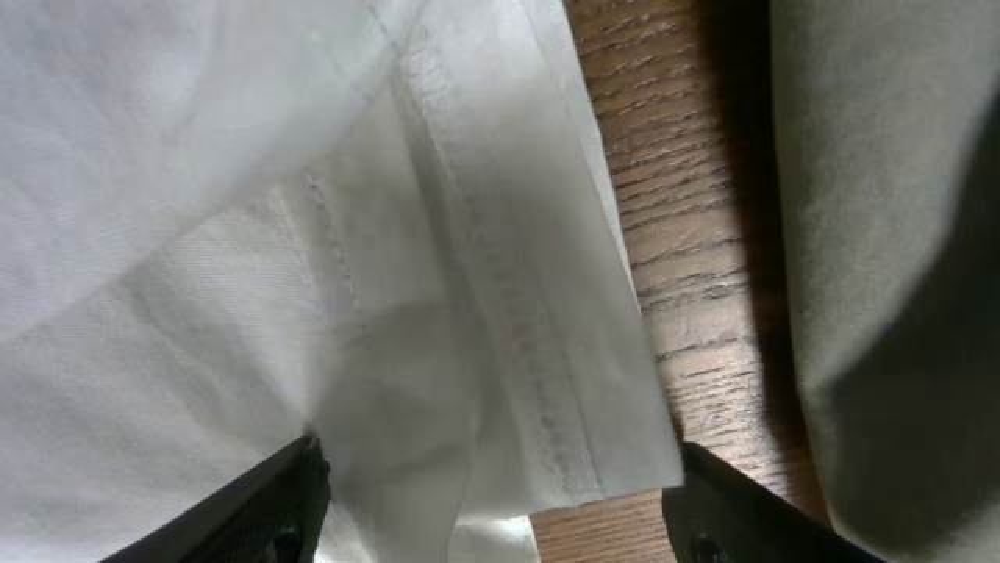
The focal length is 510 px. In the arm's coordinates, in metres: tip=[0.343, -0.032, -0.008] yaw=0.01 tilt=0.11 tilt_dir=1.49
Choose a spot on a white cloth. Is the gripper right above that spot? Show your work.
White cloth: at (310, 249)
Where the gripper would land: (494, 466)
Error right in the picture ~ -0.031 m
Error up in the picture ~ 0.041 m
Picture right, in the arm's axes = (cos(yaw), sin(yaw)) = (cos(0.01), sin(0.01)) = (1.000, 0.010)
Picture up, in the arm's axes = (-sin(yaw), cos(yaw)) = (-0.010, 1.000)
Move = error right * picture right + error up * picture up = -0.031 * (1.000, 0.010) + 0.041 * (-0.010, 1.000) = (-0.031, 0.041) m
Goal = tip + move = (0.343, -0.032) + (-0.031, 0.041) = (0.312, 0.009) m
Length of the move = sqrt((-0.031)**2 + 0.041**2) = 0.051 m
Lined up (within 0.02 m)? 0.051 >= 0.02, so no
